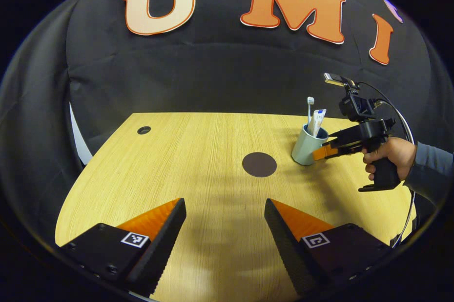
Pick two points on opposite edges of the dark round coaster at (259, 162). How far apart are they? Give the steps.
Actual size ≈ 9.4 cm
Edge pixels: (242, 164), (276, 164)
Size in pixels = 276 − 242 = 34 px
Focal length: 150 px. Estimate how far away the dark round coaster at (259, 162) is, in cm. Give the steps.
Distance from the camera = focal length × actual size ÷ size in pixels = 150 × 9.4 ÷ 34 = 41.5 cm
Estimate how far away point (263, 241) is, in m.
0.230
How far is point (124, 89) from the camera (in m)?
0.552
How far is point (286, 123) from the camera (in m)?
0.579
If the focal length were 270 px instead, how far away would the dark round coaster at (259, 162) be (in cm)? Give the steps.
Distance from the camera = focal length × actual size ÷ size in pixels = 270 × 9.4 ÷ 34 = 74.6 cm
